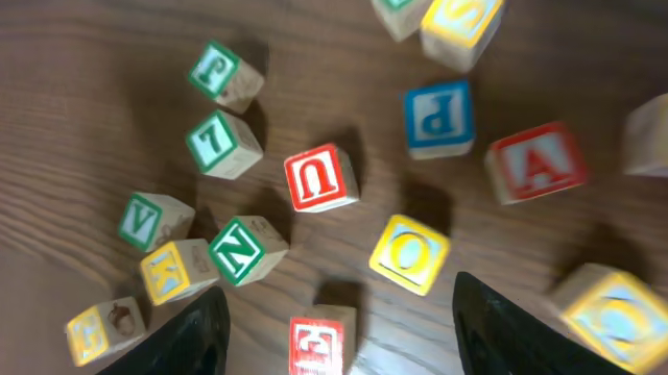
Query: To back off from the red-faced block at pixel (534, 161), should the gripper head left or right in the camera's view?
[1] left
[2] right
Result: 1
Query: Would shifting the yellow-framed cube at pixel (411, 251) a little to the right in the picture bring it closer to the red-faced block at pixel (534, 161) there?
[1] yes
[2] no
Result: 1
